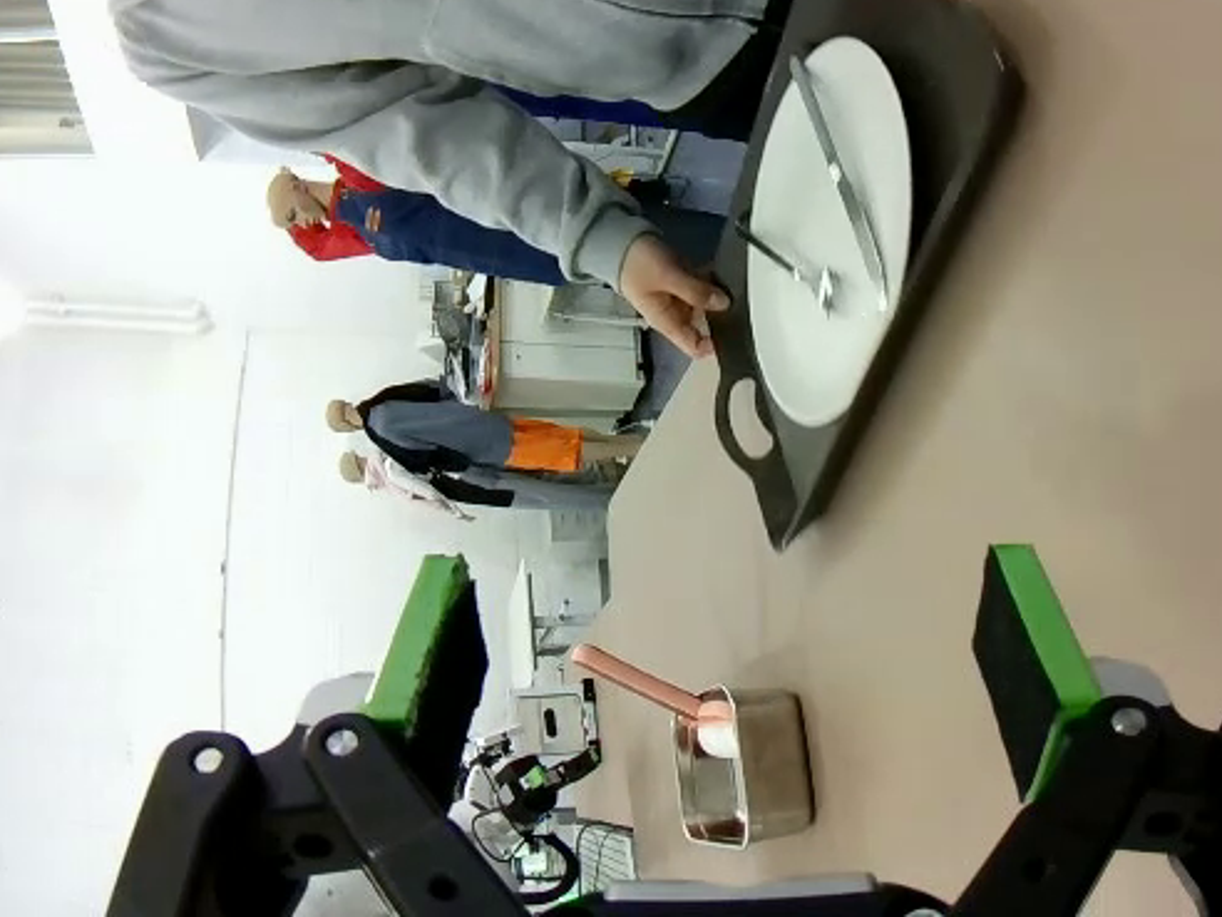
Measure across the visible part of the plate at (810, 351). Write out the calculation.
True span ≈ 25.3 cm
Edge pixels: (801, 423), (856, 41)
Span in the image = √((856 − 801)² + (423 − 41)²) = 386 px
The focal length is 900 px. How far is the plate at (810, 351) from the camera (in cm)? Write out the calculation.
Distance from the camera = focal length × true span / span in the image = 900 × 25.3 / 386 = 59.0 cm
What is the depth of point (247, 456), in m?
4.62
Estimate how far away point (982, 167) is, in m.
0.46
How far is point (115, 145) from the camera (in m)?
4.00
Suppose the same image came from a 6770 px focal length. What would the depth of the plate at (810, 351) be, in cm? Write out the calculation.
Distance from the camera = focal length × true span / span in the image = 6770 × 25.3 / 386 = 443.7 cm
